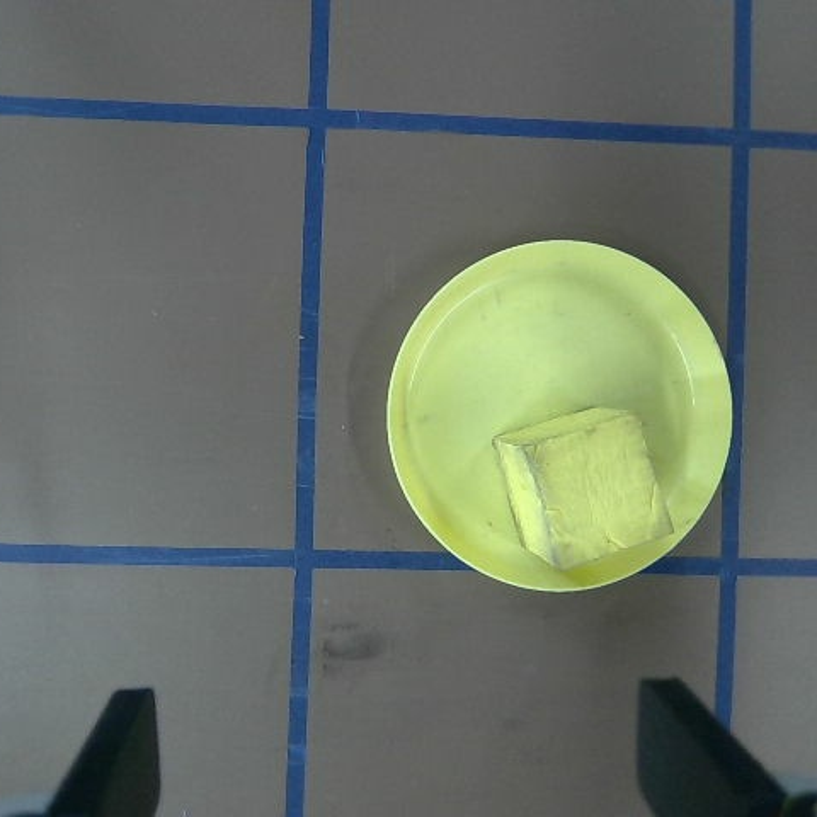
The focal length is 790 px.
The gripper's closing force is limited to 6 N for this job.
The yellow block at pixel (582,484) — depth? Answer in cm.
Answer: 37.1 cm
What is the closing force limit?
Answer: The closing force limit is 6 N.
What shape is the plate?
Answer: Round, like a circle.
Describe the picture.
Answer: A yellow block sits on a round yellow plate, on a brownish-grey surface marked with a grid of blue tape.
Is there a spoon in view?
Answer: No, there is no spoon in view.
